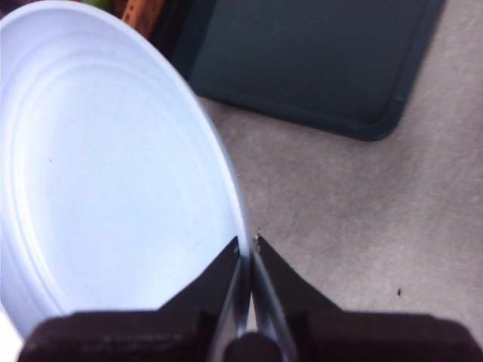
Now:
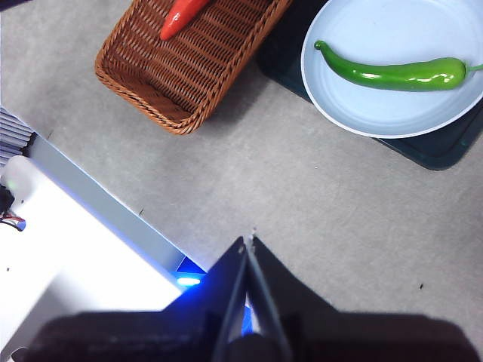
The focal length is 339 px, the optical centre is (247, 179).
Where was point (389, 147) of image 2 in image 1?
[316, 127]
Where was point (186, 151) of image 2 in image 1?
hidden
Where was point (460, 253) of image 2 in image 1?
[435, 237]
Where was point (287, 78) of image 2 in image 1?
hidden
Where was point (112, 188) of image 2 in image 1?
hidden
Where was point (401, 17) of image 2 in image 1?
out of view
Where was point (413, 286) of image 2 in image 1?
[389, 294]
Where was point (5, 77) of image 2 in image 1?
out of view
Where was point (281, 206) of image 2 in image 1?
hidden
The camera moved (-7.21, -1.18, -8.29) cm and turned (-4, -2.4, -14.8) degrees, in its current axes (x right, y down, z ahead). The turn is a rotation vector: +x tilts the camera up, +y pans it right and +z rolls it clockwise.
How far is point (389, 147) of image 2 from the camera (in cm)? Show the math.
Same point in image 1: (316, 127)
Lens distortion: small
Without the rotation = (316, 127) rotated by (4, 2.4, 14.8) degrees = (346, 124)
Disparity in x = 346 - 389 = -43 px
Pixels from centre = 346 - 247 = 99 px
Depth = (focal length * move right - pixels from centre * move ahead) / disparity = (339 * (-7.21) - 99 * (-8.29)) / (-43) = (-2444.19 - (-820.71)) / (-43) = -1623.48 / (-43) = 37.8 cm
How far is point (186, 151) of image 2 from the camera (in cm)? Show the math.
Same point in image 1: hidden, so can't triangulate
Depth by eye ~ 45.8 cm
